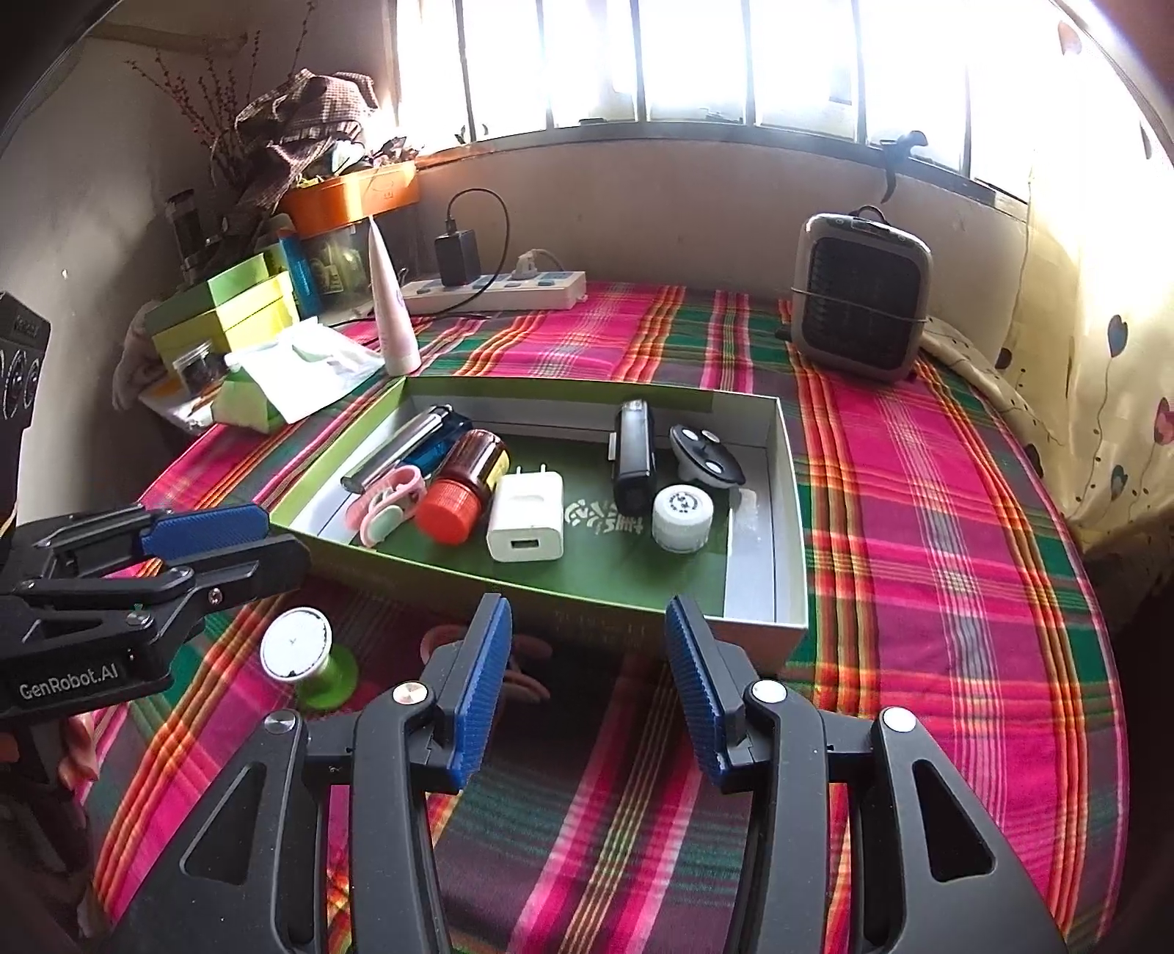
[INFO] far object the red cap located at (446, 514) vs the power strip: The power strip.
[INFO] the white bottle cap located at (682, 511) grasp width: 2.7 cm.
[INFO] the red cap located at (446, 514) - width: 2.6 cm.
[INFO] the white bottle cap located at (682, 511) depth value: 19.5 cm.
